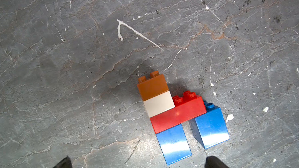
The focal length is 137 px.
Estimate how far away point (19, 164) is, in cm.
18.7
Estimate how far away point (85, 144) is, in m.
0.187
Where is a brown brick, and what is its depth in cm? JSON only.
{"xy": [152, 86], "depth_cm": 15.0}
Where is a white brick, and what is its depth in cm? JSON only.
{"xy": [158, 104], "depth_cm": 15.2}
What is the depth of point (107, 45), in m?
0.176
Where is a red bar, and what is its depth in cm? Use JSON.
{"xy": [177, 115], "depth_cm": 15.4}
